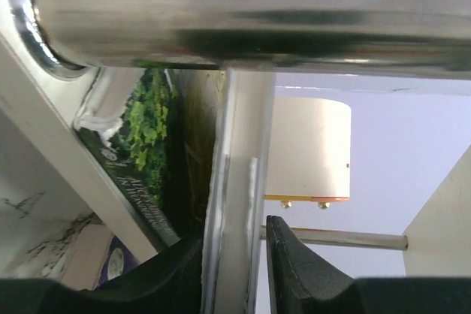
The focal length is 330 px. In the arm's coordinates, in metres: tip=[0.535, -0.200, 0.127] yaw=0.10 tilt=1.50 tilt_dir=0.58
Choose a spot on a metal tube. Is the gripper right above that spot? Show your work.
Metal tube: pixel (454, 37)
Spot straight below the gripper: (20, 213)
Offset right in the picture ≈ -0.051 m (measured parallel to the ground, though from here the point appears right of the landing spot)
Offset up in the picture ≈ 0.076 m
Picture right, in the arm's axes = (cos(yaw), sin(yaw)) = (cos(0.10), sin(0.10)) = (0.995, 0.100)
Picture up, in the arm's axes = (-sin(yaw), cos(yaw)) = (-0.100, 0.995)
Move = offset right × picture right + offset up × picture up = -0.051 × (0.995, 0.100) + 0.076 × (-0.100, 0.995) = (-0.058, 0.071) m
New position = tip + move = (0.535, -0.200) + (-0.058, 0.071) = (0.477, -0.129) m
Distance to move = √((-0.058)² + 0.071²) = 0.092 m
Lined up (within 0.02 m)? 0.092 ≥ 0.02, so no
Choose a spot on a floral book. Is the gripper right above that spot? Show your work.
Floral book: pixel (144, 126)
Spot straight below the gripper: (20, 213)
Offset right in the picture ≈ -0.028 m (measured parallel to the ground, though from here the point appears right of the landing spot)
Offset up in the picture ≈ 0.050 m
Picture right, in the arm's axes = (cos(yaw), sin(yaw)) = (cos(0.10), sin(0.10)) = (0.995, 0.100)
Picture up, in the arm's axes = (-sin(yaw), cos(yaw)) = (-0.100, 0.995)
Move = offset right × picture right + offset up × picture up = -0.028 × (0.995, 0.100) + 0.050 × (-0.100, 0.995) = (-0.033, 0.047) m
New position = tip + move = (0.535, -0.200) + (-0.033, 0.047) = (0.502, -0.153) m
Distance to move = √((-0.033)² + 0.047²) = 0.057 m
Lined up (within 0.02 m)? 0.057 ≥ 0.02, so no
